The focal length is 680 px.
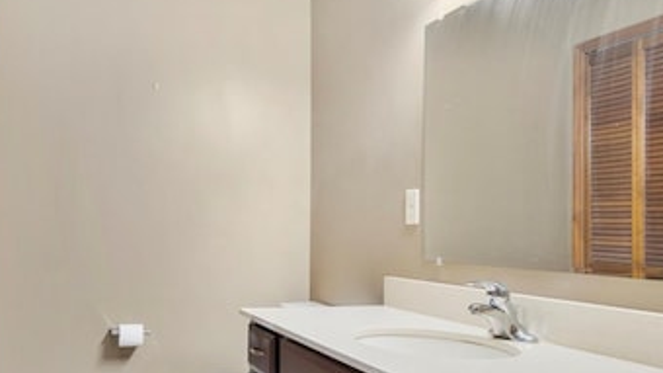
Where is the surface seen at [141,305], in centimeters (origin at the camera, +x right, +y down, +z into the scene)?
(-80, 50, 280)

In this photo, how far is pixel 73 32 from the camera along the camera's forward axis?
274 centimetres

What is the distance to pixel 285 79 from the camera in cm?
306

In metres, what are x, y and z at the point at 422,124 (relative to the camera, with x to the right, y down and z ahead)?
(0.28, -0.19, 2.18)

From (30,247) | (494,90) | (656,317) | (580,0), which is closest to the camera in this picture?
(656,317)

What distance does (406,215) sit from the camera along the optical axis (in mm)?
2253

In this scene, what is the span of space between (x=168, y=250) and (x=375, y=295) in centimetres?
94

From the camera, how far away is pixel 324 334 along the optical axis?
5.37 ft

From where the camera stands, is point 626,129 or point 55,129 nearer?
point 626,129

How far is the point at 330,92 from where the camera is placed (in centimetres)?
289

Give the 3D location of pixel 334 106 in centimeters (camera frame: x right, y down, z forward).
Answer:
(1, -33, 285)

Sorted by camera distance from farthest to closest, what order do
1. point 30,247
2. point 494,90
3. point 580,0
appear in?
point 30,247, point 494,90, point 580,0

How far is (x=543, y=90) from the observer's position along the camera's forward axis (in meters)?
1.70

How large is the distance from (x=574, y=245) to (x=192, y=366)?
6.03 feet

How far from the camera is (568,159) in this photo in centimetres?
160

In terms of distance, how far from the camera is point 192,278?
2879 mm

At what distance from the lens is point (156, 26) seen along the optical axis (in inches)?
113

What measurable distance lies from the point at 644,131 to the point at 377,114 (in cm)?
118

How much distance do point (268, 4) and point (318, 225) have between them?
101 cm

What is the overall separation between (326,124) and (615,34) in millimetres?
1560

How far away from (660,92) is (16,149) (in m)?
2.26

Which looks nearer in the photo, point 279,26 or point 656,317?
point 656,317

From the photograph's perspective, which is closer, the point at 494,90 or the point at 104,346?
the point at 494,90
